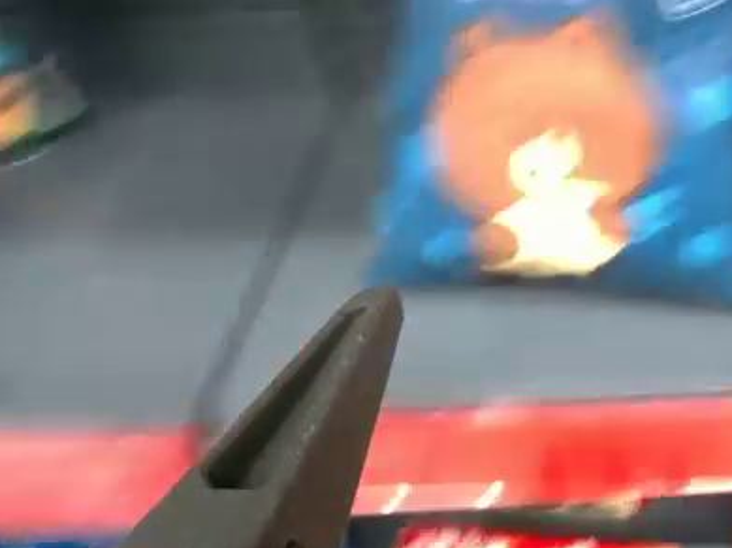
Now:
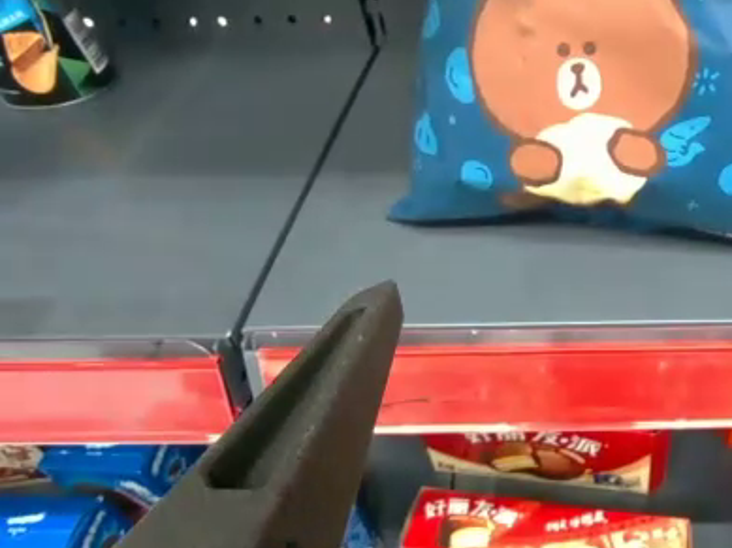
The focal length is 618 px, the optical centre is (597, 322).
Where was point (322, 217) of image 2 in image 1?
[291, 278]
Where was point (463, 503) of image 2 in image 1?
[445, 541]
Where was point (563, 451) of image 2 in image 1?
hidden
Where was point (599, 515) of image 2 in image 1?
out of view
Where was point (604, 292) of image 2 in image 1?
[578, 355]
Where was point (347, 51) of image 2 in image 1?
[316, 95]
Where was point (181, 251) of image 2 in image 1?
[146, 318]
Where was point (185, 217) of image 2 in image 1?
[150, 280]
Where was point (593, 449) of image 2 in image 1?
hidden
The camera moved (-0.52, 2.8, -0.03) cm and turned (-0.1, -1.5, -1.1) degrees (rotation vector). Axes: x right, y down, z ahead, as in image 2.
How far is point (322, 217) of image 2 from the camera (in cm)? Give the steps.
Match in image 1: (291, 278)
Lens distortion: small
Corrected for the turn = (291, 278) rotated by (0.1, 1.5, 1.1) degrees = (312, 272)
Disparity in y = 272 - 217 = 55 px
Pixels from centre = 272 - 322 = -50 px
Depth = (focal length * move down - pixels from centre * move ahead) / disparity = (618 * 2.8 - (-50) * (-0.03)) / 55 = (1730.4 - 1.5) / 55 = 1728.9 / 55 = 31.4 cm
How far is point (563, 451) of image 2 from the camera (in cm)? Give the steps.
Match in image 1: hidden, so can't triangulate
Depth: about 62.6 cm
